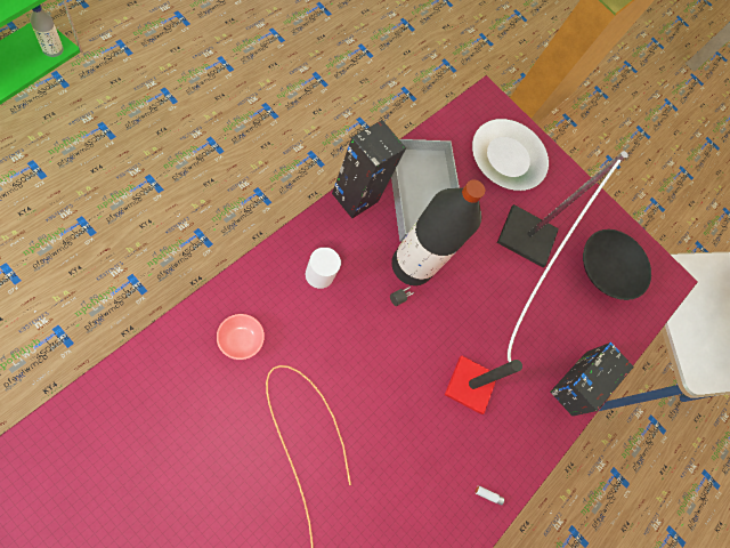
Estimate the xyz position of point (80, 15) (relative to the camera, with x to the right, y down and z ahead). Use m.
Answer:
(-1.068, -0.970, 2.112)

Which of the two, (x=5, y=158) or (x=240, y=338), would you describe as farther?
(x=5, y=158)

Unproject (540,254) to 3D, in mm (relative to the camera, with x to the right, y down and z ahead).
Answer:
(366, -42, 1175)

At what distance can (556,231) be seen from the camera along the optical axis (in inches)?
47.43

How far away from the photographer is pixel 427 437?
1.003 metres

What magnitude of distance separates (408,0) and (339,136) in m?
0.821

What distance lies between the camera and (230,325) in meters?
0.984

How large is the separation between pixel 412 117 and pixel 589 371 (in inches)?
59.88

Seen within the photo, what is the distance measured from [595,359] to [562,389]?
3.28 inches

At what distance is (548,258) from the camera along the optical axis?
117.7 cm

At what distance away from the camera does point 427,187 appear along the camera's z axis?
3.886 ft

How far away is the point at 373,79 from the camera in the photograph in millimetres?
2316

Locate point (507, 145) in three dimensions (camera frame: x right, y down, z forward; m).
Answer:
(0.321, -0.290, 1.271)

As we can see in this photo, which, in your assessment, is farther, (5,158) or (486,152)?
(5,158)

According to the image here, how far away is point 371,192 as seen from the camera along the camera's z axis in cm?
105.2

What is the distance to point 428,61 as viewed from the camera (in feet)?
7.930

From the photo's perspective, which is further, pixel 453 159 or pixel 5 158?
pixel 5 158

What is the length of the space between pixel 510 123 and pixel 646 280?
452mm

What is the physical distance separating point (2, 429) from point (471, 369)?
135.8cm

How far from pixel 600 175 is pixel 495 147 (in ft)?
1.129

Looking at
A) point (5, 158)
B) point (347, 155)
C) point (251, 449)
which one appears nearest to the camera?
point (251, 449)

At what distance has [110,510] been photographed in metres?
0.855

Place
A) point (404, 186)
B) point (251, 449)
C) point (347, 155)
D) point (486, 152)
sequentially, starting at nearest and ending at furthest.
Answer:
point (251, 449) → point (347, 155) → point (404, 186) → point (486, 152)
